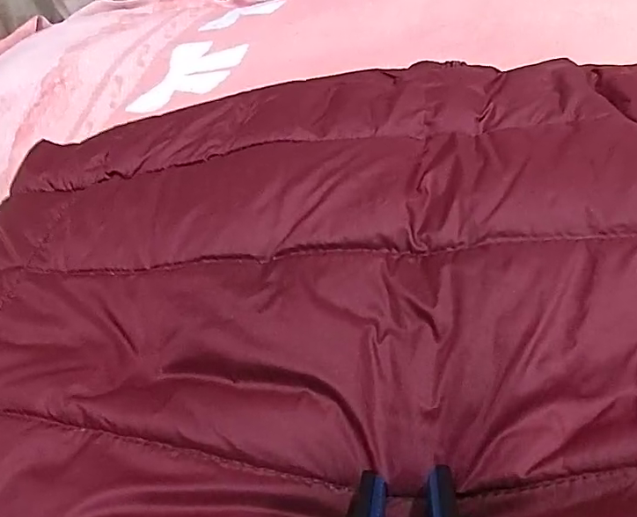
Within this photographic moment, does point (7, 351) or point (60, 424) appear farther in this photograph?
point (7, 351)

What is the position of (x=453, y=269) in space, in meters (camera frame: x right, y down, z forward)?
(0.035, 0.003, 0.138)

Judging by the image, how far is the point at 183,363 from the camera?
14.4 centimetres

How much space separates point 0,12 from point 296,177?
728mm

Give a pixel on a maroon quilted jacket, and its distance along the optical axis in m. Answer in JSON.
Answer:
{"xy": [450, 321], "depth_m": 0.127}

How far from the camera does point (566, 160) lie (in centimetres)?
15.6

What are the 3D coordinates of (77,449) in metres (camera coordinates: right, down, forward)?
(-0.068, 0.049, 0.132)

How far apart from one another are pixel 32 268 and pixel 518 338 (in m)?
0.188

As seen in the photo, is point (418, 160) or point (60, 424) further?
point (418, 160)

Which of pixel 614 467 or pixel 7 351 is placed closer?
pixel 614 467

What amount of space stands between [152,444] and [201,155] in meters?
0.134

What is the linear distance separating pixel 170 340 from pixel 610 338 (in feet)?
0.386

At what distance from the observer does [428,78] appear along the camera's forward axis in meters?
0.220

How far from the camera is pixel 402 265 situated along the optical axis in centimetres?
14.4

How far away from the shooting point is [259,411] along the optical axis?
0.126 metres

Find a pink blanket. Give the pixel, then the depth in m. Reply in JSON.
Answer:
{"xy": [493, 4], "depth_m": 0.386}

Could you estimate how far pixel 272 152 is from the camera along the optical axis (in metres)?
0.208

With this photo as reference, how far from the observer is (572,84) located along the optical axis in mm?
192

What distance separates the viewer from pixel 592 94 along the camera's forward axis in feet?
0.603
